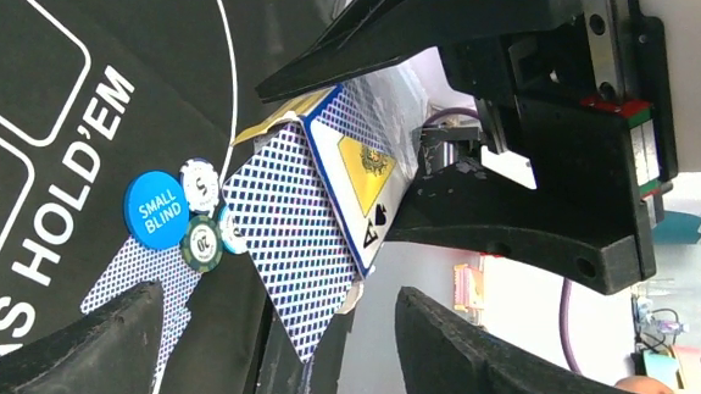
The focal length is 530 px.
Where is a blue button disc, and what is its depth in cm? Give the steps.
Location: (155, 200)
Edges: (146, 172), (165, 248)
Size in the image = sqrt((165 - 146)^2 + (248 - 172)^2) = 78 px
True size: about 4.9 cm
Depth = focal length * true size / size in the image = 530 * 4.9 / 78 = 33.3 cm
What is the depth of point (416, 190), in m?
0.239
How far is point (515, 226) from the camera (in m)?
0.191
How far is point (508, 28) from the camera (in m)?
0.143
